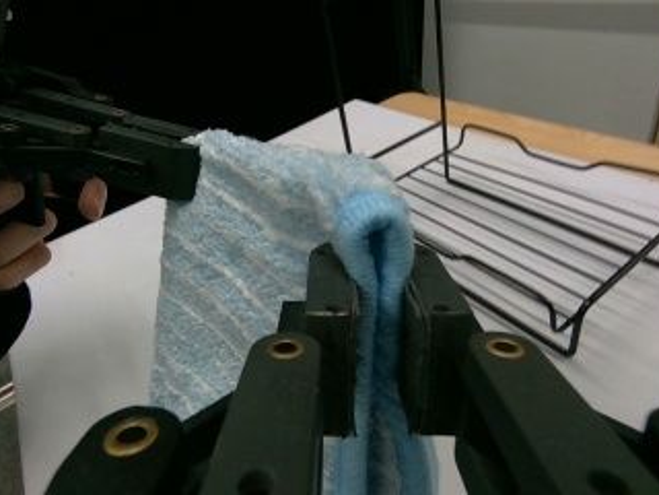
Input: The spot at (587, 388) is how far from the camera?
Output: 25 centimetres
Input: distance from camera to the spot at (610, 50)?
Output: 127 centimetres
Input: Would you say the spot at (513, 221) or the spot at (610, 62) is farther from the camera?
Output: the spot at (610, 62)
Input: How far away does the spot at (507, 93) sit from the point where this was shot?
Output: 160 centimetres
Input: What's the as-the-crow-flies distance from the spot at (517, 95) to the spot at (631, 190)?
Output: 136 centimetres
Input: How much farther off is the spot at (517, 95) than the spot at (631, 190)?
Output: 120 centimetres
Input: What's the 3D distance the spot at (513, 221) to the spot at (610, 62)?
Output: 123 centimetres
